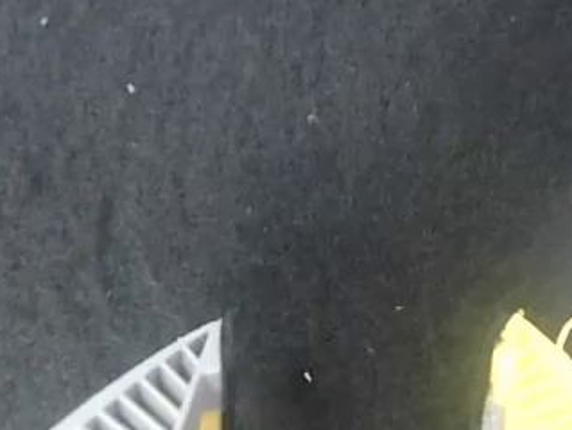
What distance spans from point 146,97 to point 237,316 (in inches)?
1.59

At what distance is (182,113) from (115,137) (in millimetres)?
12

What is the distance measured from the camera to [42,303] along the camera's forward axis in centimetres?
13.8

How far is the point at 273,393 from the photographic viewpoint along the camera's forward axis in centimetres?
14.0

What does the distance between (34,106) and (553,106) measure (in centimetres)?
9.0

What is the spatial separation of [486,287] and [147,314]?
0.06 metres

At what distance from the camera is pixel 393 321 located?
0.14 meters

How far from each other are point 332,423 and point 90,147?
6.3cm

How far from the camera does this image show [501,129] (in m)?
0.14

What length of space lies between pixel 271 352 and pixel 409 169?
4.0cm

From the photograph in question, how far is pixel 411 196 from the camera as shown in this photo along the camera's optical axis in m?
0.14

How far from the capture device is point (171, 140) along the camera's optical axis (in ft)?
0.46

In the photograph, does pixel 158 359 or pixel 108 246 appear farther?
pixel 108 246

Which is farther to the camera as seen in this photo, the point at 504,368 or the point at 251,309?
the point at 251,309

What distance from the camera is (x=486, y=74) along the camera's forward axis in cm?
14.4

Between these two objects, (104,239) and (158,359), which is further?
(104,239)

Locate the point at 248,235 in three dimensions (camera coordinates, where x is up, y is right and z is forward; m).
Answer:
(-0.004, -0.006, 0.140)

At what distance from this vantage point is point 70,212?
0.455 ft

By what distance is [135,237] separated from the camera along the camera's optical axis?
139mm

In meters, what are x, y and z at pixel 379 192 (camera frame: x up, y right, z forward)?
(0.004, 0.016, 0.142)

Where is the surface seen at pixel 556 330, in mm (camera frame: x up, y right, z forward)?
(-20, 48, 143)
